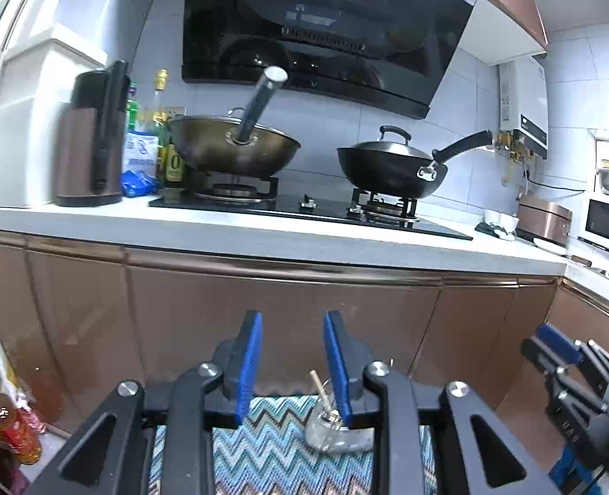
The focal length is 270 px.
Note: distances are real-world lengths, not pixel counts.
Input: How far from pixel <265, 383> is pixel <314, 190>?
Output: Roughly 0.683 metres.
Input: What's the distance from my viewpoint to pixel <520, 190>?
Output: I'd estimate 1.130 metres.
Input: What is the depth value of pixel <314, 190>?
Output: The depth is 0.959 metres.
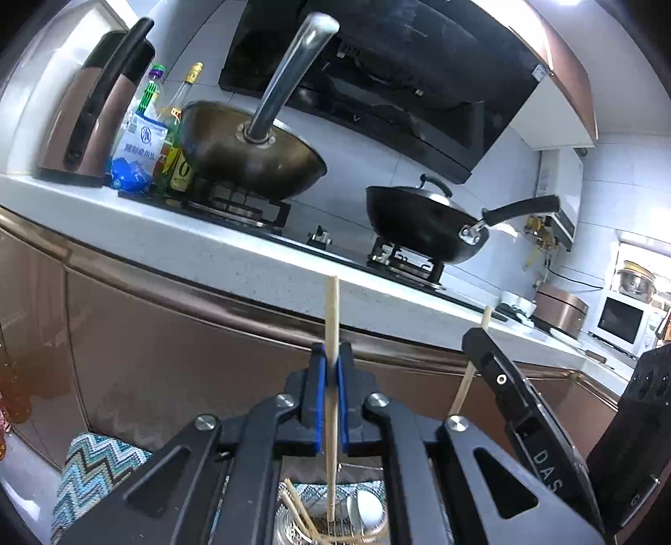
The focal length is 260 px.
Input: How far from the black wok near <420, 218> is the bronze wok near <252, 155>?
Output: Roughly 0.334 metres.
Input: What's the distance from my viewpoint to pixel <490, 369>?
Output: I'd estimate 0.116 metres.
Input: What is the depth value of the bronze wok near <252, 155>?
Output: The depth is 0.360 metres.
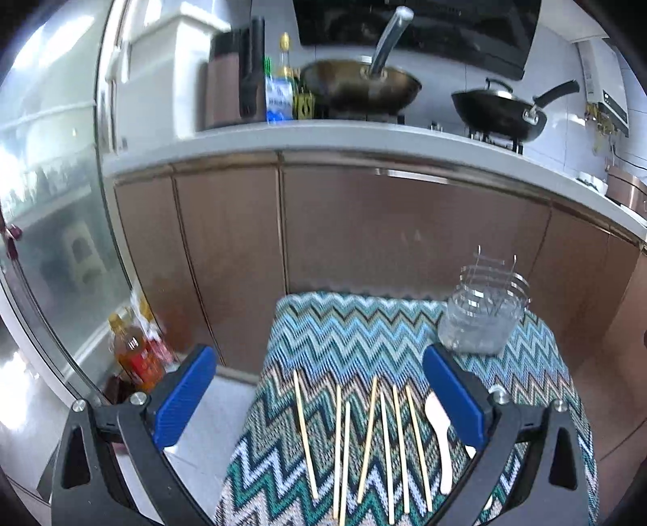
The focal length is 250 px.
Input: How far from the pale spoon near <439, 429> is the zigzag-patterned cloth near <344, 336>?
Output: Roughly 0.227 metres.
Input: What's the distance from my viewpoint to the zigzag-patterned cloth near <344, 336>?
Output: I'd estimate 0.424 metres.
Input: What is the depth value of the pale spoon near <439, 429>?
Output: The depth is 0.255 metres.
